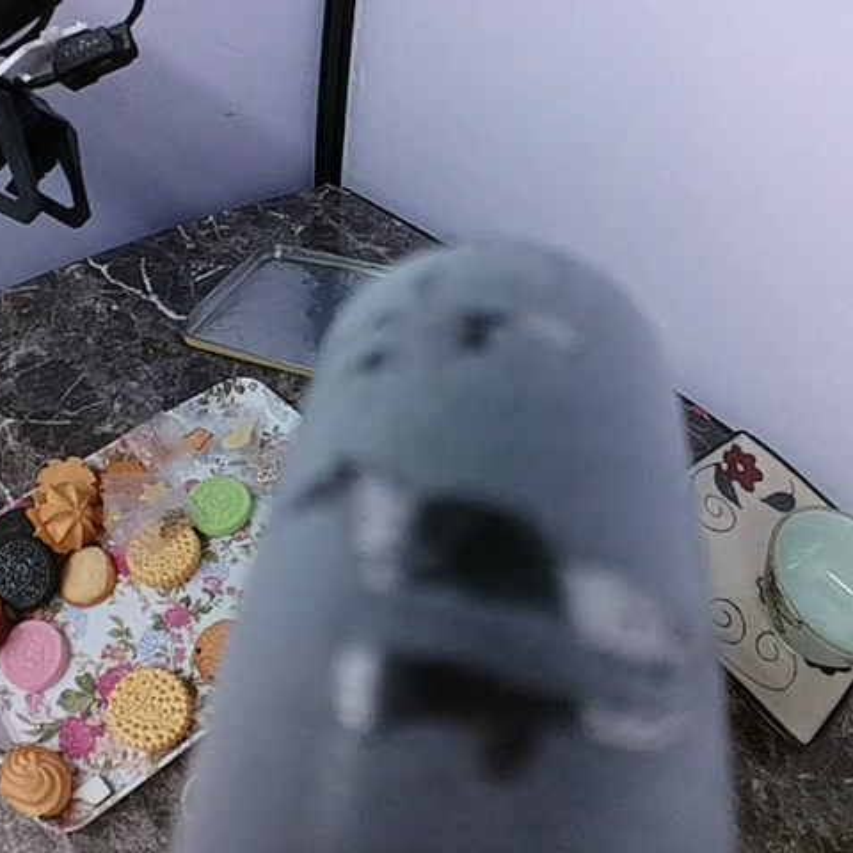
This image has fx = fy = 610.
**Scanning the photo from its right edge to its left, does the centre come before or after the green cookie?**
before

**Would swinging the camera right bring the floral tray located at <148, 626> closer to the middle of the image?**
no

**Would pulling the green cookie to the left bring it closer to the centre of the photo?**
no

